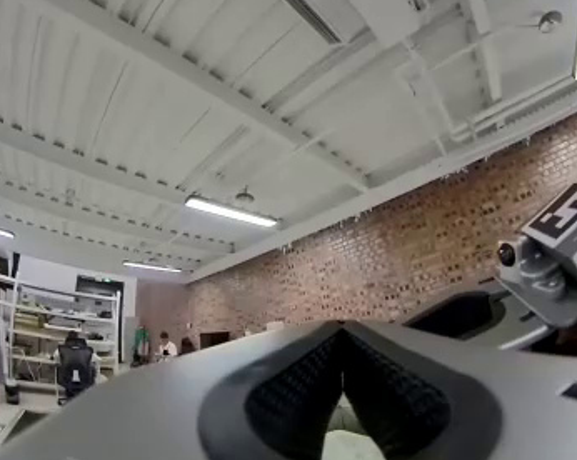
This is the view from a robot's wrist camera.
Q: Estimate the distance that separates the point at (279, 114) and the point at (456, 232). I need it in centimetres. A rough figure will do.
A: It comes to 203 cm.
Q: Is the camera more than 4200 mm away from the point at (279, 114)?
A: nope
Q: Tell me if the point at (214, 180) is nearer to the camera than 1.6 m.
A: nope
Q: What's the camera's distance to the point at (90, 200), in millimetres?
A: It's 3016 mm away.
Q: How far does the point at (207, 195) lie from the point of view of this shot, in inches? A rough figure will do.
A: That's 124 in.
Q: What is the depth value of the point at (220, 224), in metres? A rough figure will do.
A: It's about 3.87 m away.
